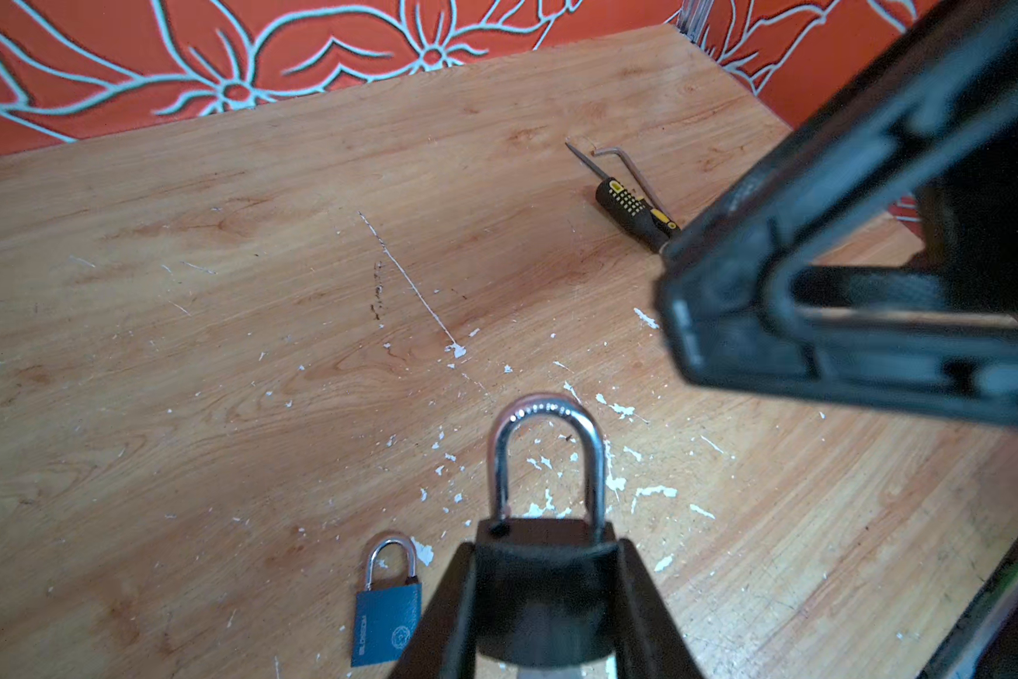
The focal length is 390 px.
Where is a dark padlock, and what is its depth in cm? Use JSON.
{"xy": [542, 561], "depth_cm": 8.2}
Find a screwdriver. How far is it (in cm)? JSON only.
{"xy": [639, 217], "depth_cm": 40.1}
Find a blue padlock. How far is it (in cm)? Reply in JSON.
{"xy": [386, 612], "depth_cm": 23.3}
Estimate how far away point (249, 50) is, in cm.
42.4
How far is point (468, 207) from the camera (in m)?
0.408
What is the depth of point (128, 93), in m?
0.400
